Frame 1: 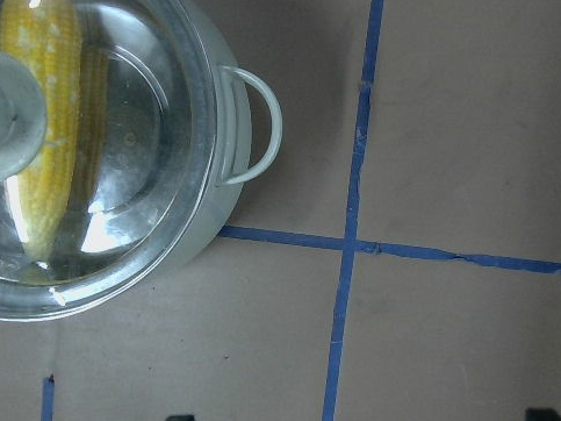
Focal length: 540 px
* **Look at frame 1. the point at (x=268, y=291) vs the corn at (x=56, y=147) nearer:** the corn at (x=56, y=147)
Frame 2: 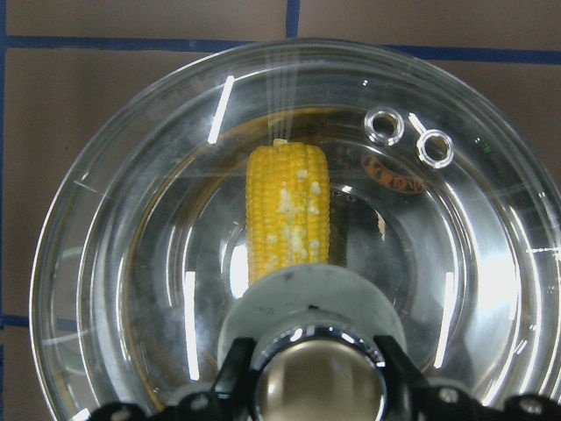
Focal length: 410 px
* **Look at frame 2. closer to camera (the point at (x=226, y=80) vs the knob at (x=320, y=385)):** the knob at (x=320, y=385)
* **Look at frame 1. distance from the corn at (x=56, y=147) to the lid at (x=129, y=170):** 5.7 cm
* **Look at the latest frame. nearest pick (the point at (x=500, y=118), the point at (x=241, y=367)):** the point at (x=241, y=367)
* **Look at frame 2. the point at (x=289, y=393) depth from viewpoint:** 12.3 cm
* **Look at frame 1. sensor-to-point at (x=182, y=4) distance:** 31.9 cm
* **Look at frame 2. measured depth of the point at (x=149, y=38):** 32.7 cm
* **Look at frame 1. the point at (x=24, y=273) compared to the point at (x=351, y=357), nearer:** the point at (x=24, y=273)
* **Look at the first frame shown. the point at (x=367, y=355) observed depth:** 45.4 cm
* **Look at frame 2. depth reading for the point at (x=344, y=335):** 13.1 cm
